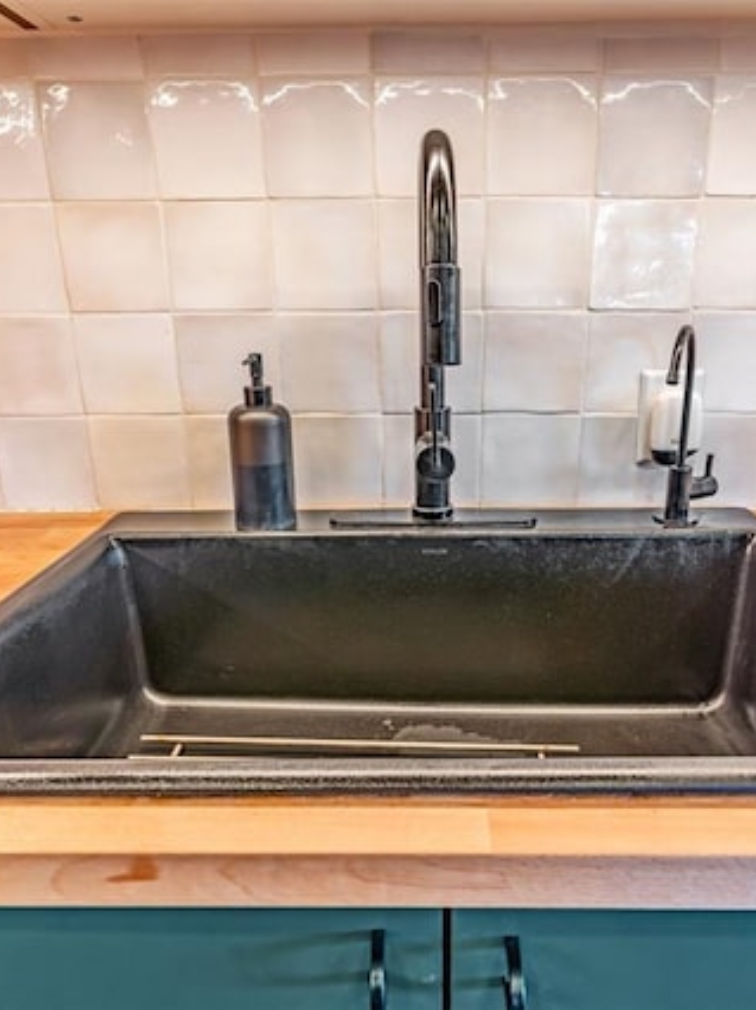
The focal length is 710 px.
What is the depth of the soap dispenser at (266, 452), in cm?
80.0
